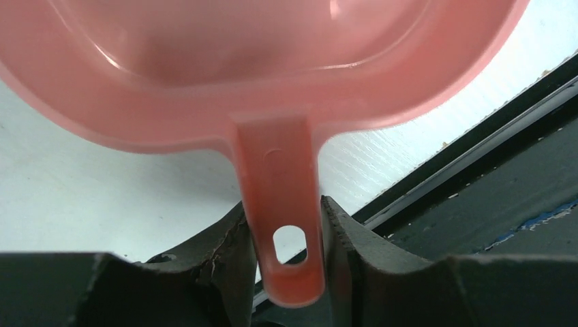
To reach the pink dustpan, the hand has to go left.
